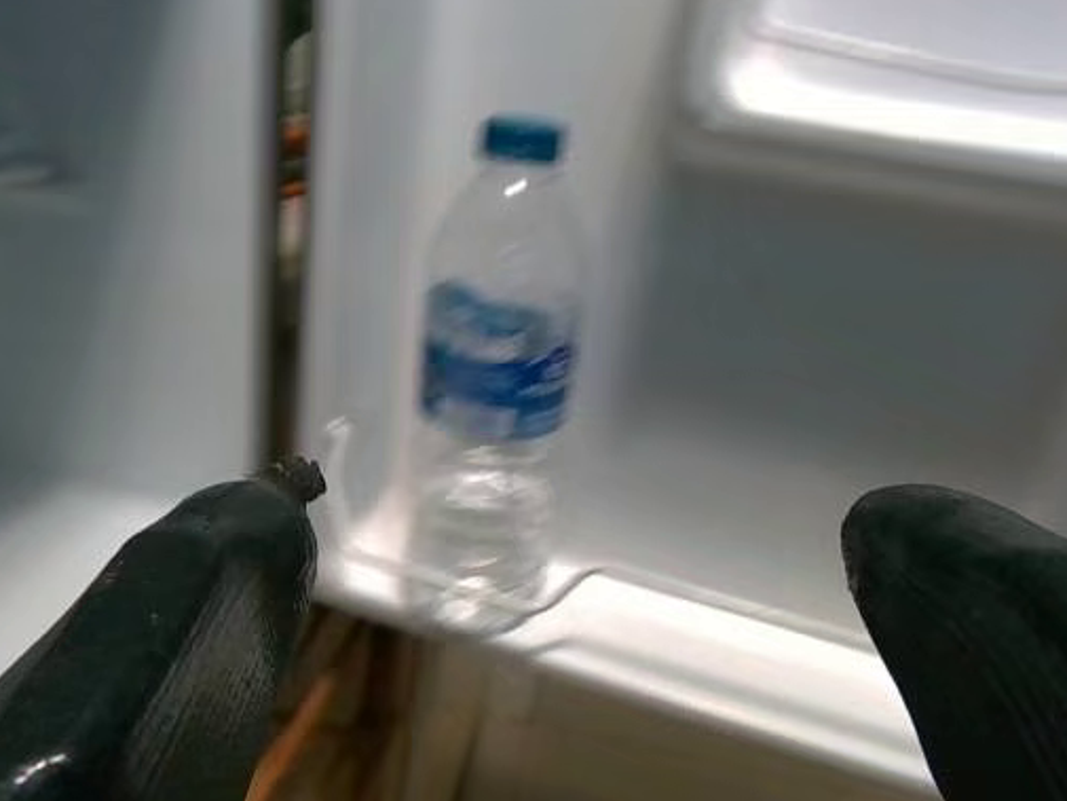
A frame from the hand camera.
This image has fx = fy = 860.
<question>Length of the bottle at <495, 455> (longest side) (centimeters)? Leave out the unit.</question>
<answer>22.3</answer>
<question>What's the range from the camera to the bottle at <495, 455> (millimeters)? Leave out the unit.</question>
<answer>370</answer>
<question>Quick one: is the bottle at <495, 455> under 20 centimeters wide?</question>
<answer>yes</answer>
